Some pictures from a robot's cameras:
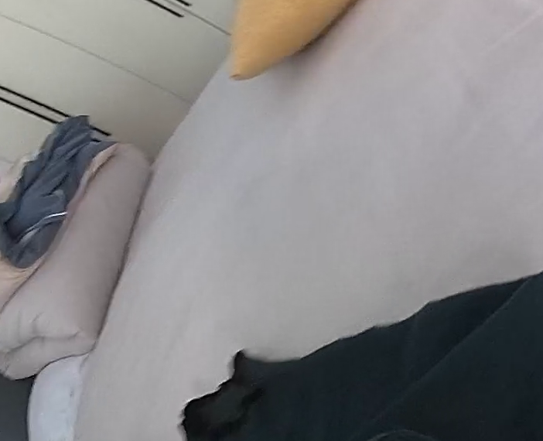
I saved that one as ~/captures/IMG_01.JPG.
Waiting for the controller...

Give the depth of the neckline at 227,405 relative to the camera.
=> 32.6 cm.
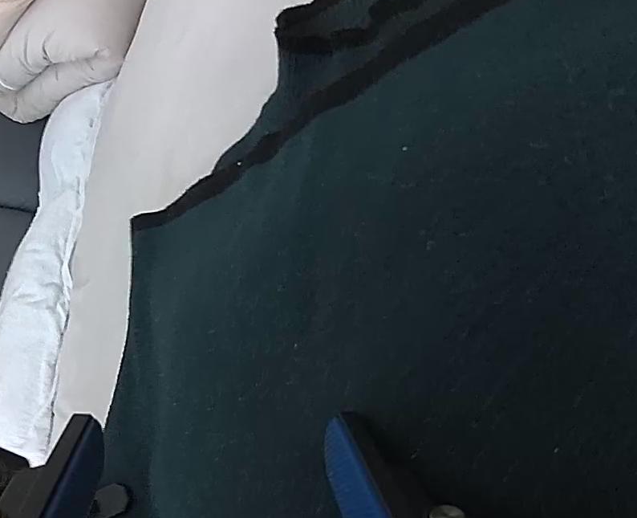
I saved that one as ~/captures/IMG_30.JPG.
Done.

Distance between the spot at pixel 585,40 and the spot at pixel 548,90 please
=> 1.6 cm.
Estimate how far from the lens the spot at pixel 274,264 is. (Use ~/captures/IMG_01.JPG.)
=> 39.6 cm.
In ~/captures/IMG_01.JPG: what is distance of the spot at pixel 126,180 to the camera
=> 137.8 cm.
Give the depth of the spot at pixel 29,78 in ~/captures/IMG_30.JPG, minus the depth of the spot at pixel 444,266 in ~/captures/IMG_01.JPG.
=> 78.2 cm.
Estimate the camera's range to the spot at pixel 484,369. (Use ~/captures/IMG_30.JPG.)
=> 10.6 cm.
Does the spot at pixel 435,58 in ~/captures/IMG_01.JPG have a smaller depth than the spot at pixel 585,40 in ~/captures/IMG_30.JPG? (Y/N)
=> N.
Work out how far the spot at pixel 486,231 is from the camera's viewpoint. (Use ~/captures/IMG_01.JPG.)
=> 20.9 cm.
